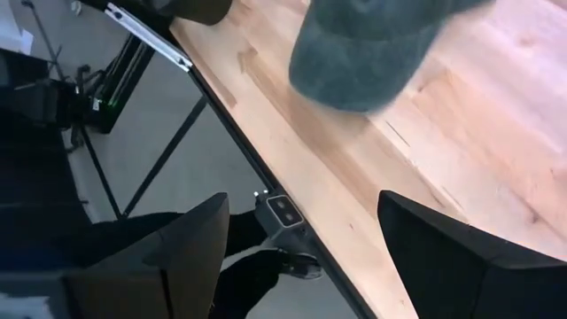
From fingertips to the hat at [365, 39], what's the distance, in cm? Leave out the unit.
24.0
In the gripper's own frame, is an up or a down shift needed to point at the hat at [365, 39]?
up
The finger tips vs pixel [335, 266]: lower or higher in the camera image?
higher
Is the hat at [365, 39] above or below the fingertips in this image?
above
